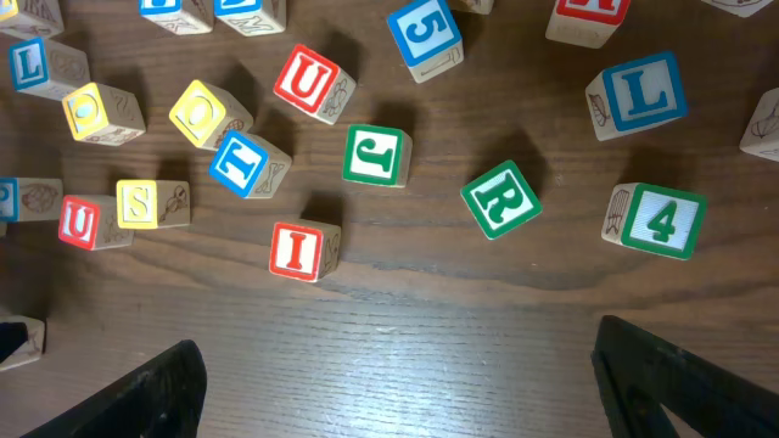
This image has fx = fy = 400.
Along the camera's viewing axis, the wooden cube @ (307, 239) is 21.8 centimeters out.
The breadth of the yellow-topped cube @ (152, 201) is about 2.9 centimeters.
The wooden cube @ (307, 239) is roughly 3.8 centimeters across.
